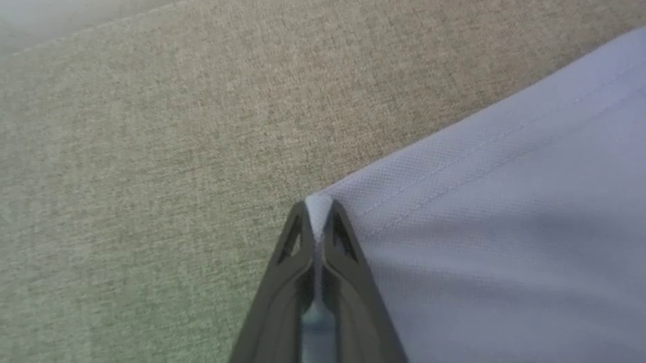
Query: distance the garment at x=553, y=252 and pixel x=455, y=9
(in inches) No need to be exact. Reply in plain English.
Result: 4 inches
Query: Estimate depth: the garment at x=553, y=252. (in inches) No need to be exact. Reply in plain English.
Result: 4 inches from the camera.
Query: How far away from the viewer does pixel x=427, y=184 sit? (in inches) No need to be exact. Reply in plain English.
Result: Somewhere near 4 inches.
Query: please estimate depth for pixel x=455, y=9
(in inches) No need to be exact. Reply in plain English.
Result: Pixel x=455, y=9 sits about 5 inches away.
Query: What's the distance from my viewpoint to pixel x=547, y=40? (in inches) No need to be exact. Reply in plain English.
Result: Somewhere near 5 inches.
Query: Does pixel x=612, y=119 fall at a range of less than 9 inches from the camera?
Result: Yes.
